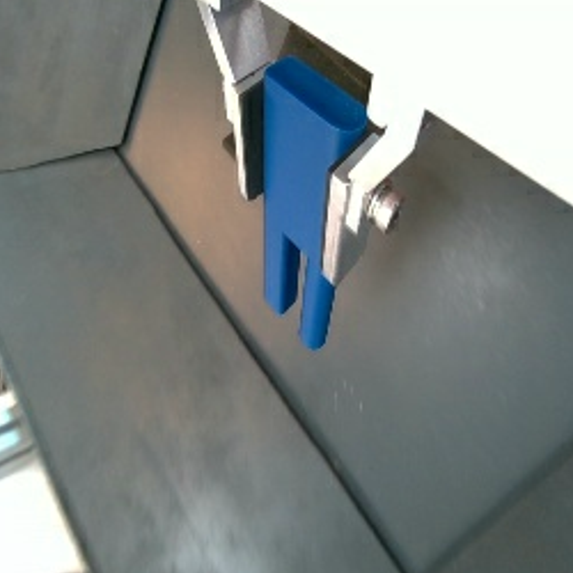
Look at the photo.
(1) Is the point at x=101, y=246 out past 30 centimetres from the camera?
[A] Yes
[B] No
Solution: [A]
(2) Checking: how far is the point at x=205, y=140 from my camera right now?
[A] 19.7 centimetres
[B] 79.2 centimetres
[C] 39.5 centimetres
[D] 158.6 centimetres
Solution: [C]
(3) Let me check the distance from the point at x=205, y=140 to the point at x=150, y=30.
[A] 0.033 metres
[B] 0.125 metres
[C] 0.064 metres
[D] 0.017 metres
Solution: [B]
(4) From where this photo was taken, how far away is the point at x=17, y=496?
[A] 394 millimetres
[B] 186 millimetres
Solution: [A]
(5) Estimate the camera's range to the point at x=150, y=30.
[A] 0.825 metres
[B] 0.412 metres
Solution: [B]
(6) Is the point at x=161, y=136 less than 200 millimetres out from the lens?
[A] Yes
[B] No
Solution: [B]
